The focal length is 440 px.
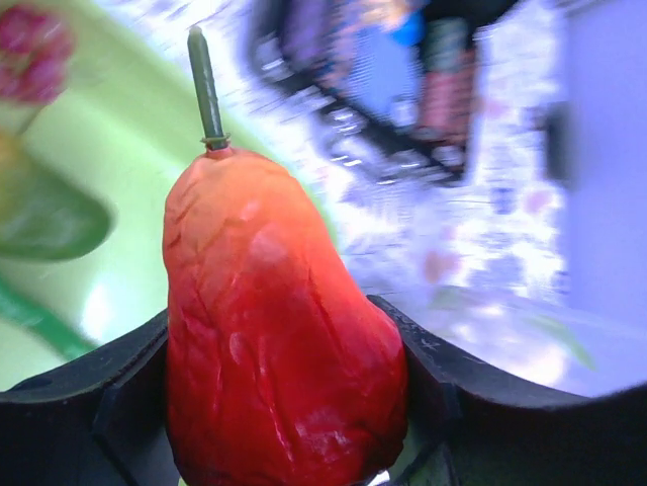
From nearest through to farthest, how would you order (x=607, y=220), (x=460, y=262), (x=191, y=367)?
(x=191, y=367) → (x=460, y=262) → (x=607, y=220)

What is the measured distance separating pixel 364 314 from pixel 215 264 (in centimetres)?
3.1

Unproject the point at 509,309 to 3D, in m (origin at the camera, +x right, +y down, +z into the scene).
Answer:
(0.151, 0.054, 0.366)

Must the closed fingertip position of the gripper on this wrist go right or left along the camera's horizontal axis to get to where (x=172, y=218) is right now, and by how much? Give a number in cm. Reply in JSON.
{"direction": "left", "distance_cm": 1.9}

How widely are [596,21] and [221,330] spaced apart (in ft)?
3.15

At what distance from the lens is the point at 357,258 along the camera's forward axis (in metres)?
0.46

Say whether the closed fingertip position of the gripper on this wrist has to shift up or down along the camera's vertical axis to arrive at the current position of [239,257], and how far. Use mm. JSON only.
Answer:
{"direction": "up", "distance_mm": 17}

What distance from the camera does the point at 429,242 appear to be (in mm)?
541

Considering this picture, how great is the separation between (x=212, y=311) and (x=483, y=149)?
2.036 feet

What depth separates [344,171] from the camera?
0.45 meters

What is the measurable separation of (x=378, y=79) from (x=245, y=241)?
16.26 inches

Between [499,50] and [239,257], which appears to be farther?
[499,50]

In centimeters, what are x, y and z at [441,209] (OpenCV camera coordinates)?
(14.7, -4.2, 56.0)

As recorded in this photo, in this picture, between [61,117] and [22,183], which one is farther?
[61,117]

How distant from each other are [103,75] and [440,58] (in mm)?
374

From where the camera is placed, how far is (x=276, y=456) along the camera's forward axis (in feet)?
0.24

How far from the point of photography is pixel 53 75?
0.24 metres

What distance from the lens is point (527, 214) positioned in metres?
0.70

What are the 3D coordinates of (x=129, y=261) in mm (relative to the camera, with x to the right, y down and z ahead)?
(-142, 14, 307)

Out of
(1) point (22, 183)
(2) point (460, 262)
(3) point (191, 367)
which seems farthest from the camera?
(2) point (460, 262)

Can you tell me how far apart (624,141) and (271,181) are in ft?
2.80

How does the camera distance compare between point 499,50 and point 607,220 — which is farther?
point 607,220

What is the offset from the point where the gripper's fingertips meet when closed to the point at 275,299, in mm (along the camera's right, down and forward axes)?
(5, -10, -66)

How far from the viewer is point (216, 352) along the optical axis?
0.08m

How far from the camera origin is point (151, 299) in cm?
31.6

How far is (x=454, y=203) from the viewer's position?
1.897 ft

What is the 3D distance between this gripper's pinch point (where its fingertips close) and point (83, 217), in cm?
16.7
